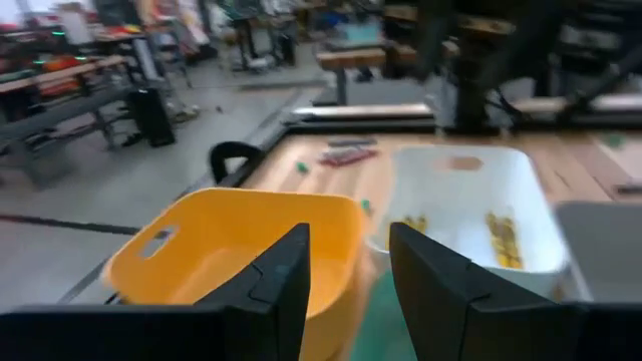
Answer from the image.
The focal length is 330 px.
Question: Is the gap between the gripper fingertips and the white bin near (457, 182) at most 190 millimeters, measured in a straight line? Yes or no?
Answer: no

Question: To reach the orange bin near (224, 224), which way would the white bin near (457, 182) need to slide across the image, right or left?
Answer: left

